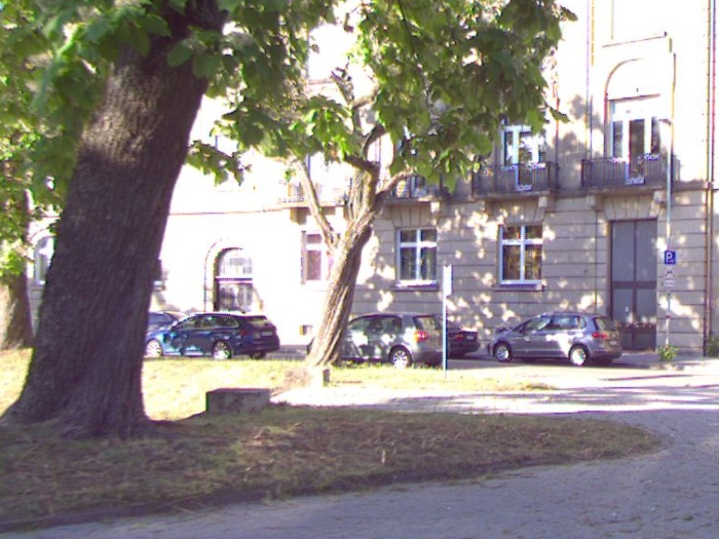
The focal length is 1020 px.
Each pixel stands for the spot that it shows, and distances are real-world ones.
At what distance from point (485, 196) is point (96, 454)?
30.5 metres

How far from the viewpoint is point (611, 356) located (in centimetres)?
3056

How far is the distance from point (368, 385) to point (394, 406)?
4.27 m

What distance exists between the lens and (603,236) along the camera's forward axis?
34.7 m

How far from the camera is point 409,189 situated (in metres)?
40.1

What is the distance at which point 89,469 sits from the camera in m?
7.23

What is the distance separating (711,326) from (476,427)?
24.4 metres

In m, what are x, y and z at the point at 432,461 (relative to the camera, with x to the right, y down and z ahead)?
(0.62, 1.52, 8.36)

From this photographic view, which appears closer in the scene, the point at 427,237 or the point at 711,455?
the point at 711,455

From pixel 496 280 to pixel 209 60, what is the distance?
30.2 m

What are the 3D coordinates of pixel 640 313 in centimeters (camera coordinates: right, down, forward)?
(963, 146, 3401)

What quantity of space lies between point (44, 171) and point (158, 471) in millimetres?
3506

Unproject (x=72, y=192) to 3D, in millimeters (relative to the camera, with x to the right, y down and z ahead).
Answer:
(-2201, -573, 8270)

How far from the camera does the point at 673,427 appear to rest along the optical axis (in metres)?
11.0

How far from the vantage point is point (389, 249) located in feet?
132

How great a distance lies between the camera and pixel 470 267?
3805 centimetres

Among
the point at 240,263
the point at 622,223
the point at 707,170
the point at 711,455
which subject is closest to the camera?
the point at 711,455

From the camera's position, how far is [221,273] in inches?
1767

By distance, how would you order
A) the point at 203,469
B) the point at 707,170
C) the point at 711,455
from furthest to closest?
the point at 707,170 → the point at 711,455 → the point at 203,469

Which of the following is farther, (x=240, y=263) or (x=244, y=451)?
(x=240, y=263)

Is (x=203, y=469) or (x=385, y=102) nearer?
(x=203, y=469)

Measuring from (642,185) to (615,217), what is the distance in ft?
5.61

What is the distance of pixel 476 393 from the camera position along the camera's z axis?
14.8 metres
